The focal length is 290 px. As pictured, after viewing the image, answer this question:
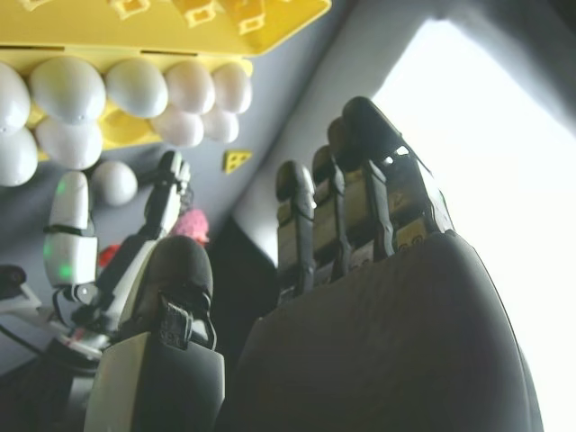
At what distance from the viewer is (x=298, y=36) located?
0.317 m

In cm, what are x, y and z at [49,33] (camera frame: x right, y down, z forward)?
(-13.4, -10.0, 14.8)

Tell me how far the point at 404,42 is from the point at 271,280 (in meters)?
0.519

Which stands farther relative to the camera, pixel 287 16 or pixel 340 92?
pixel 340 92

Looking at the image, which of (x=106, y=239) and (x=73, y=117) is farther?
(x=106, y=239)

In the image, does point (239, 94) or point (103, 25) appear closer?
point (103, 25)

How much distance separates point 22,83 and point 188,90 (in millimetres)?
95

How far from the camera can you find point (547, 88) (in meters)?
0.290

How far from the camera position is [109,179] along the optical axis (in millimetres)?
271

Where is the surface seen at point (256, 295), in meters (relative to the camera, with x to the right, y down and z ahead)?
(-0.122, 0.177, 0.725)

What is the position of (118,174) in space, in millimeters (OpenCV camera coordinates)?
(-176, -47, 274)

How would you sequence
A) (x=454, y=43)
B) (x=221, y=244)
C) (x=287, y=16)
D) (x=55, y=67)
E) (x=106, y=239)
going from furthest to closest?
(x=221, y=244) > (x=106, y=239) > (x=454, y=43) > (x=287, y=16) > (x=55, y=67)

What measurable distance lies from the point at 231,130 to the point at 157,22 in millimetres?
105

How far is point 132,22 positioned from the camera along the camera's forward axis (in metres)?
0.175

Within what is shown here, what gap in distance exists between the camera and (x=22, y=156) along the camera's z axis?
0.170m

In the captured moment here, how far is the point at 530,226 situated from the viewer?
36.4 cm

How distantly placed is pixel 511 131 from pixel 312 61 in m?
0.251

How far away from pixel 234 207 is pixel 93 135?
1.393 feet

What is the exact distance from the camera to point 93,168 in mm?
274

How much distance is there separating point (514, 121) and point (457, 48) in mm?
101

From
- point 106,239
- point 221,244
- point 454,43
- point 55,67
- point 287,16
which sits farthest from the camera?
point 221,244

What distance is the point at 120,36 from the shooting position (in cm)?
17.2

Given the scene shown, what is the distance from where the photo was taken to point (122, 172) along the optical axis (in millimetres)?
277
